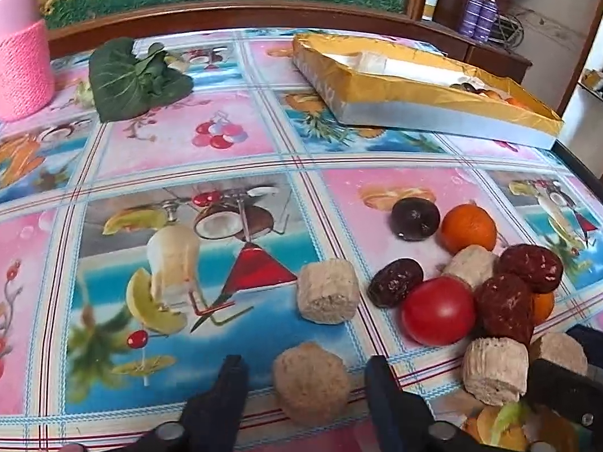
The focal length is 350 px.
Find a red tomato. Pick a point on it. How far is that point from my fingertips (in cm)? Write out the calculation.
Where the fingertips would meet: at (306, 363), depth ~ 13.1 cm
Red tomato: at (438, 315), depth ~ 13.0 cm
Ahead = object depth - fingertip depth = 13.0 - 13.1 = -0.1 cm
Right of the fingertips ~ 5.3 cm
Down from the fingertips ~ -1.8 cm
Distance = sqrt(ahead**2 + right**2 + down**2) = sqrt((-0.1)**2 + 5.3**2 + (-1.8)**2) = 5.6 cm
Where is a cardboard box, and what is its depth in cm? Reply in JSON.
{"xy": [403, 98], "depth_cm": 24.5}
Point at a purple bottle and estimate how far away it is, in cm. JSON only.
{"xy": [475, 1], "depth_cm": 95.1}
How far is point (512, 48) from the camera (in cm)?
114.6
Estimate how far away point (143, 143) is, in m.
0.22
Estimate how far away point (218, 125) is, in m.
0.24
